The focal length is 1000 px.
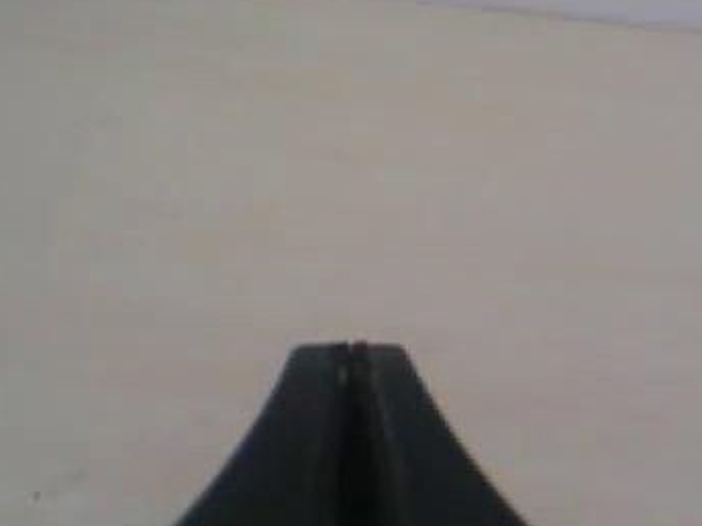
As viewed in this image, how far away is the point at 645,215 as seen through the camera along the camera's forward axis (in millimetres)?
473

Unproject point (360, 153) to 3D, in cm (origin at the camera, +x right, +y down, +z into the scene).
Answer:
(0.5, -5.4, 49.8)

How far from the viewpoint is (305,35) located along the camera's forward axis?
59.6 centimetres

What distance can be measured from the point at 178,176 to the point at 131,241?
0.05 metres

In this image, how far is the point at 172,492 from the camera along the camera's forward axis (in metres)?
0.34

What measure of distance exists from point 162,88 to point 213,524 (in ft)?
1.57

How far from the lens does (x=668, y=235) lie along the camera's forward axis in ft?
1.51

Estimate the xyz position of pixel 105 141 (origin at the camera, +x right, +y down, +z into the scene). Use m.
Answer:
(-0.121, -0.060, 0.492)

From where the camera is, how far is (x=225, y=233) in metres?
0.44

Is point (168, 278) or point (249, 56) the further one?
point (249, 56)

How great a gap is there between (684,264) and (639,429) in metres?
0.11

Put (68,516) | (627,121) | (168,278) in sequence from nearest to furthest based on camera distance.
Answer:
(68,516), (168,278), (627,121)

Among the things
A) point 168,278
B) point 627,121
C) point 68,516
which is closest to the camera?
point 68,516

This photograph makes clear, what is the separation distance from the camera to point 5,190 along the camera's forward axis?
456mm

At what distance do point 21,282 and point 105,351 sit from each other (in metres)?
0.06

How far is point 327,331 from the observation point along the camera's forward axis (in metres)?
0.40

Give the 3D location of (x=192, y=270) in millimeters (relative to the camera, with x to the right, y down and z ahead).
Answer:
(-66, 3, 422)

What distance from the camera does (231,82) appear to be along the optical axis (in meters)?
0.55

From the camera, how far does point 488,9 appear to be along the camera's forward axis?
0.64 m

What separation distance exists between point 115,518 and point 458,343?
144 mm

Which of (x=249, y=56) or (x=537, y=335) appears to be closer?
(x=537, y=335)

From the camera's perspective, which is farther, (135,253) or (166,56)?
(166,56)

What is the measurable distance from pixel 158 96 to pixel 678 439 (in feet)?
1.02
